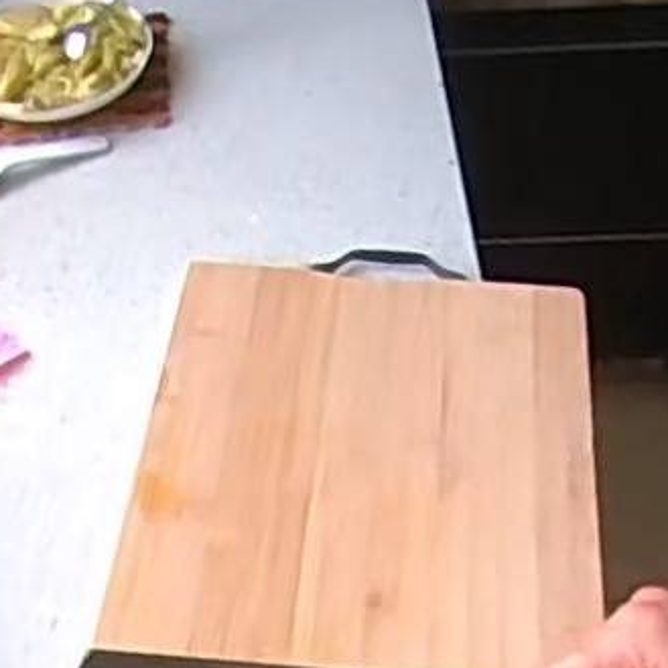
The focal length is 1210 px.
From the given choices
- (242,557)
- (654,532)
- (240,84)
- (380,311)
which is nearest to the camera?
(242,557)

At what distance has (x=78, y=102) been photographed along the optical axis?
37.51 inches

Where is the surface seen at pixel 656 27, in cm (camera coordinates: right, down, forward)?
(36.2, -34.5, 137.8)

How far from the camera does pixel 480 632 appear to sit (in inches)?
27.47

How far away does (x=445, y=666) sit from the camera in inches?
27.28

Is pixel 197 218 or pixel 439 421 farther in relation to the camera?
pixel 197 218

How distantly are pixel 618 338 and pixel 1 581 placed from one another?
1197 millimetres

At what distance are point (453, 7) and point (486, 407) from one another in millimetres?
648

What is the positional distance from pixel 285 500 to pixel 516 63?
2.608 feet

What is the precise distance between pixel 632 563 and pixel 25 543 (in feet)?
4.202

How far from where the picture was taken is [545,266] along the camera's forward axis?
1.631 meters

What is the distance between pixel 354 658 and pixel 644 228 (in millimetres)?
1035

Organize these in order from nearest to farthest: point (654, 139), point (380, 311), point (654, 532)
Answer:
1. point (380, 311)
2. point (654, 139)
3. point (654, 532)

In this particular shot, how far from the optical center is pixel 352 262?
88.2cm

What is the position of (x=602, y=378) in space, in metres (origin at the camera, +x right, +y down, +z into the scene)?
(0.383, 0.062, 1.806)

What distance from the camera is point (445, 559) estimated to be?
71.7 cm

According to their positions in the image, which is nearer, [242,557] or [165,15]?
[242,557]

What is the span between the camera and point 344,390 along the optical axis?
803 millimetres

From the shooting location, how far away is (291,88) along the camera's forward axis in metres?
1.050

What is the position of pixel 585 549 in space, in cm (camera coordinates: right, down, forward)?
(14.3, 12.2, 72.9)

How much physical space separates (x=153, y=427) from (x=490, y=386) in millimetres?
219

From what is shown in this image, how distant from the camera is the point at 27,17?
3.320ft

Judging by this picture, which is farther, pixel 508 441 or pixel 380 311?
pixel 380 311
